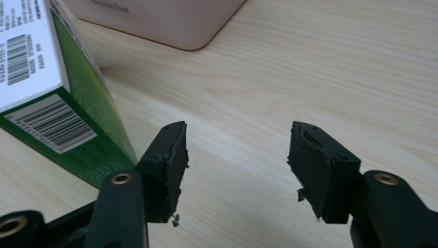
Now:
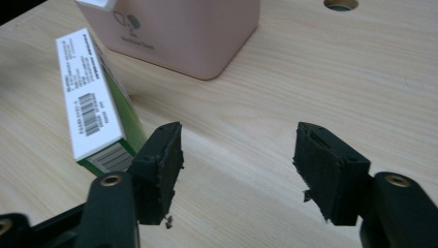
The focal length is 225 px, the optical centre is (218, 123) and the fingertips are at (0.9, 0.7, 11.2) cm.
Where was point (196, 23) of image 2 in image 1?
out of view
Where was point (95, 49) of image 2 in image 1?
out of view
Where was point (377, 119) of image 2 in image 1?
[388, 92]
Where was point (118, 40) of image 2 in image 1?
[87, 5]
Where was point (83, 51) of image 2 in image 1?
out of view
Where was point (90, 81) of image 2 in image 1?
[28, 21]
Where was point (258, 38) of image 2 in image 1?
[251, 9]
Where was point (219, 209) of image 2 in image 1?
[205, 196]
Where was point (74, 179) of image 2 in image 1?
[22, 162]
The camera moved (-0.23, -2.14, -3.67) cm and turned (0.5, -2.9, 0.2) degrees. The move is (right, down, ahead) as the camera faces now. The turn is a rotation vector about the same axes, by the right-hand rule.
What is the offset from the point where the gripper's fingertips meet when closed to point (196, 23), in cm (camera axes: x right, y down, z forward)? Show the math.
Same point in image 1: out of view, so can't triangulate
Estimated depth ≈ 21.4 cm
Right of the camera = (x - centre x) * depth / focal length = (196 - 218) * 21.4 / 225 = -2.1 cm
Down from the camera = (y - centre y) * depth / focal length = (23 - 123) * 21.4 / 225 = -9.5 cm
From the fingertips = (right, down, depth) - fingertips = (-2.1, -9.5, 21.4) - (0.9, 0.7, 11.2) = (-3.0, -10.2, 10.2) cm
Between the fingers? no
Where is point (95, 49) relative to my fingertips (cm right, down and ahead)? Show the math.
Same point in image 1: out of view, so can't triangulate
Estimated depth ≈ 18.7 cm
Right of the camera = (x - centre x) * depth / focal length = (95 - 218) * 18.7 / 225 = -10.2 cm
Down from the camera = (y - centre y) * depth / focal length = (49 - 123) * 18.7 / 225 = -6.2 cm
From the fingertips = (right, down, depth) - fingertips = (-10.2, -6.2, 18.7) - (0.9, 0.7, 11.2) = (-11.1, -6.9, 7.5) cm
Between the fingers? no
